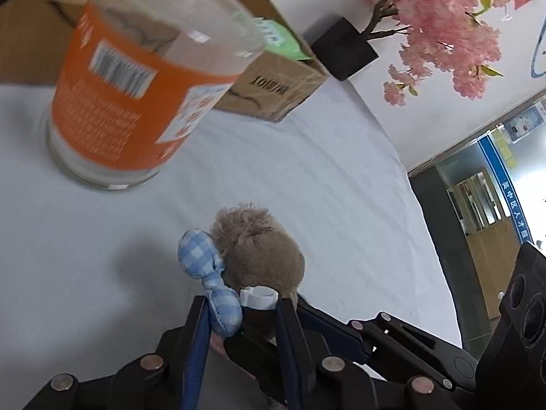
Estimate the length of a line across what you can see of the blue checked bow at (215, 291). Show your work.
True span: about 4.5 cm
Edges: (186, 232), (235, 331)
Apparent span = sqrt((235 - 186)^2 + (331 - 232)^2) = 110 px
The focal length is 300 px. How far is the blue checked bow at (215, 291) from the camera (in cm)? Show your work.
Depth = focal length * true span / apparent span = 300 * 4.5 / 110 = 12.3 cm
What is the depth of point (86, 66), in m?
0.10
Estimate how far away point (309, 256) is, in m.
0.26
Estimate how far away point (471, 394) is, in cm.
10.4
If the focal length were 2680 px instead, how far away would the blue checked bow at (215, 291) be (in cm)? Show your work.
Depth = focal length * true span / apparent span = 2680 * 4.5 / 110 = 109.6 cm
